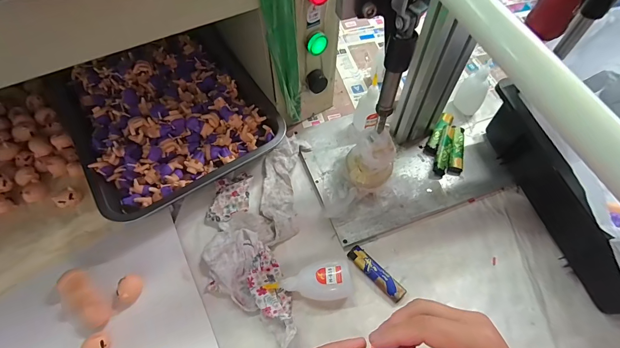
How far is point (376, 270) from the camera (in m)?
0.379
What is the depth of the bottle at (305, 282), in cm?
36.9
